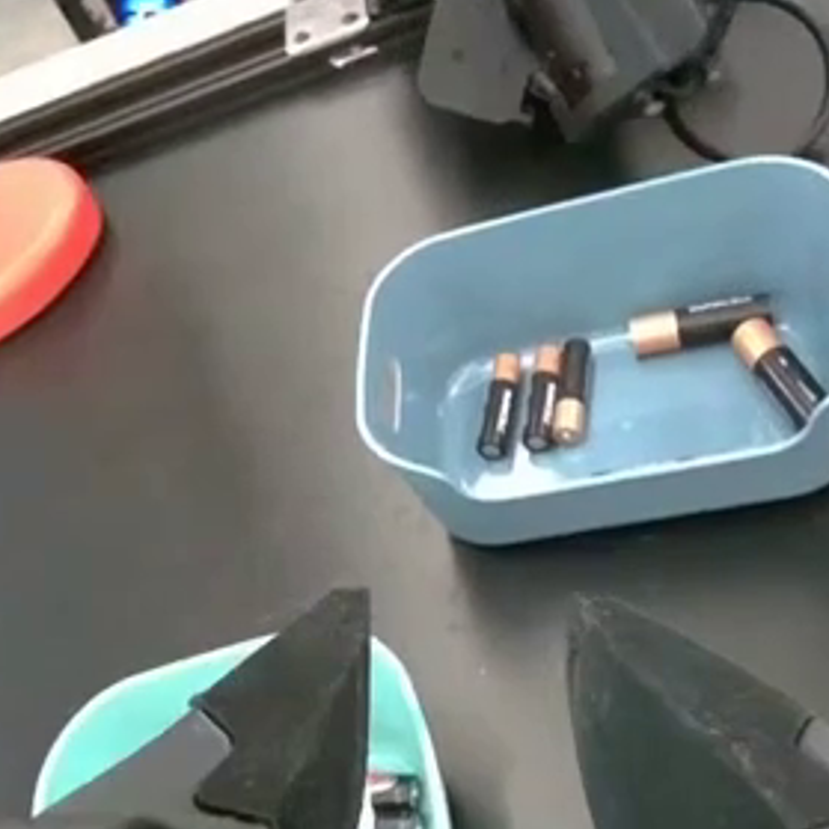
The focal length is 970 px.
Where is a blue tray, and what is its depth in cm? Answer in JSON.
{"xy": [738, 227], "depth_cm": 31.0}
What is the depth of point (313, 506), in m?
0.369
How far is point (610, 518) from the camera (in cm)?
30.4
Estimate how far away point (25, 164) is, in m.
0.582
